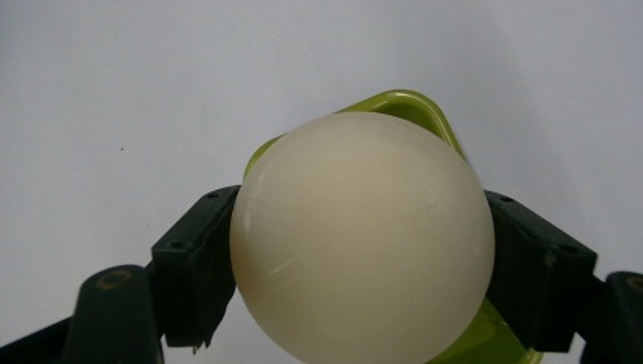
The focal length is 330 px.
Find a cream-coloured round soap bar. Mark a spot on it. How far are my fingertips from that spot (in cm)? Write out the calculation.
Where the fingertips would meet: pixel (347, 201), depth ≈ 11.2 cm
Cream-coloured round soap bar: pixel (363, 226), depth ≈ 7.3 cm
Forward = object depth - fingertip depth = 7.3 - 11.2 = -3.9 cm
Right of the fingertips ≈ 0.0 cm
Down from the fingertips ≈ 0.3 cm
Distance = √(forward² + right² + down²) = √((-3.9)² + 0.0² + 0.3²) = 3.9 cm
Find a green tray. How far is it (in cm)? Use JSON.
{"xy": [487, 345], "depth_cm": 14.2}
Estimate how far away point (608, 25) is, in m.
0.17
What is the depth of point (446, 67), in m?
0.18
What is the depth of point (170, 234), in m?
0.07
